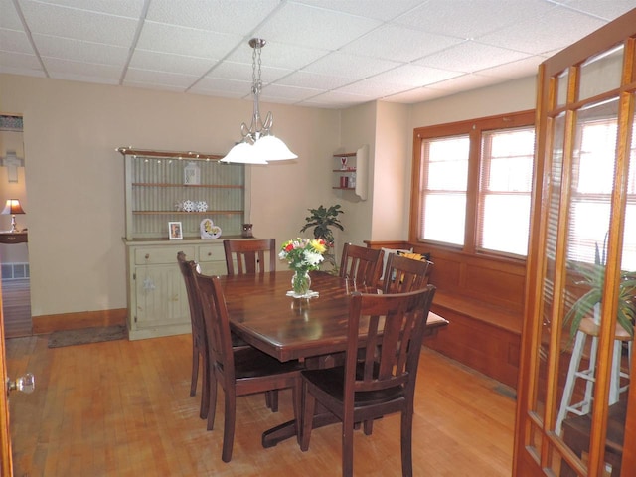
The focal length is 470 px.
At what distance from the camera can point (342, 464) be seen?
2379mm

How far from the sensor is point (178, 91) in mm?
4941

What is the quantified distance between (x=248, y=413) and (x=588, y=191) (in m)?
2.54

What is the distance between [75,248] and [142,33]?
2561mm

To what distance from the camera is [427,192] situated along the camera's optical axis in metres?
5.18

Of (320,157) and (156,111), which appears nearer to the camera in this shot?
(156,111)

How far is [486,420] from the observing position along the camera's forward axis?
312 cm

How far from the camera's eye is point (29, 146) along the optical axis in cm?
446

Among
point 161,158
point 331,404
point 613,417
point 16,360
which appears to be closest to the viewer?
point 613,417

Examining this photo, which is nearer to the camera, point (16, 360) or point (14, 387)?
point (14, 387)

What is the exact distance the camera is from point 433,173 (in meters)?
5.11

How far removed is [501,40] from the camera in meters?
3.04

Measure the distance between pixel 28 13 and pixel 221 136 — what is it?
102 inches

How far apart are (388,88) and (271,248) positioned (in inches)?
76.0

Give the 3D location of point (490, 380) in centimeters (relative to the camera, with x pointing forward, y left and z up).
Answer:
(376, -139, -114)

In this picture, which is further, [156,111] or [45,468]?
[156,111]

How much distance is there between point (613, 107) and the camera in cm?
128

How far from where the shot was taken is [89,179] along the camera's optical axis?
4719 millimetres

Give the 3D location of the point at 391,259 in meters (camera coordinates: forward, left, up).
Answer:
(3.34, -0.52, -0.15)

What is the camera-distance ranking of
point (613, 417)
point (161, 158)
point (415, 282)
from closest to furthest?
point (613, 417) → point (415, 282) → point (161, 158)

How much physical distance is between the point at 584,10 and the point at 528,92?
1.47m

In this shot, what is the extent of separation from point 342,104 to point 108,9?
3.19m

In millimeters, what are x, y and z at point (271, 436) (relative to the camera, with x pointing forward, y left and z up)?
(2746, 271, -1163)
